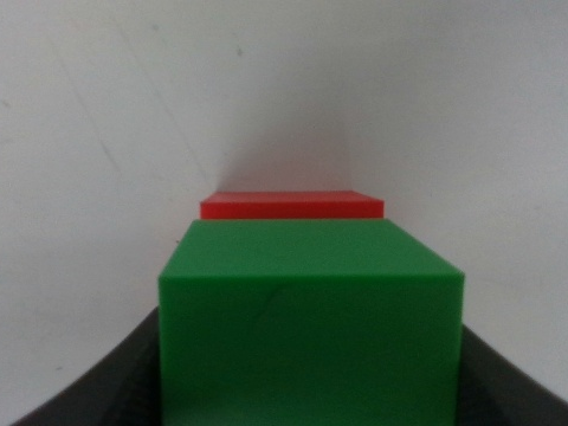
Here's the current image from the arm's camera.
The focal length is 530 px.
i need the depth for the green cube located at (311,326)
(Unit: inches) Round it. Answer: Roughly 4 in from the viewpoint.
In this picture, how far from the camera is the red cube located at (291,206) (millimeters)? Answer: 177 mm, roughly.
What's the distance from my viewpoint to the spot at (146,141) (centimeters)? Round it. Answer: It's about 19 cm away.
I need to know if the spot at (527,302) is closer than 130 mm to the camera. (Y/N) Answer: N.
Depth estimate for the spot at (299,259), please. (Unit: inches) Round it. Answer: 4 in, roughly.
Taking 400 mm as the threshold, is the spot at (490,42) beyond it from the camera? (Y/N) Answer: N.
